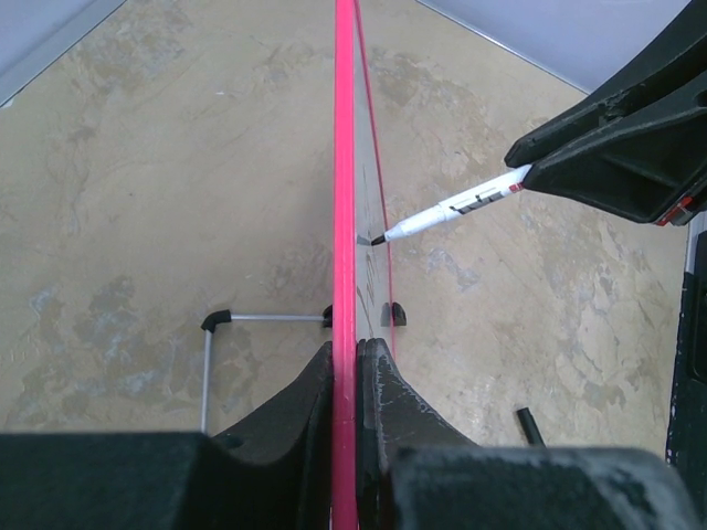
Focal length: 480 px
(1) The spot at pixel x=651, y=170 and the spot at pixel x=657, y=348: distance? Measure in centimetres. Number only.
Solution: 35.4
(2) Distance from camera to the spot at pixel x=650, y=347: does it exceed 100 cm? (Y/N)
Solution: N
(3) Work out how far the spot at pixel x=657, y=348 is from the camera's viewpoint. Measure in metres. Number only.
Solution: 0.486
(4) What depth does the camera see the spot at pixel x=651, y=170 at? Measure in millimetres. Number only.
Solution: 216
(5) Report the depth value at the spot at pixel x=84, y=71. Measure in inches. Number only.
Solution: 18.9
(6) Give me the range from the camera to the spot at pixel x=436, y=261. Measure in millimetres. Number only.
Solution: 473
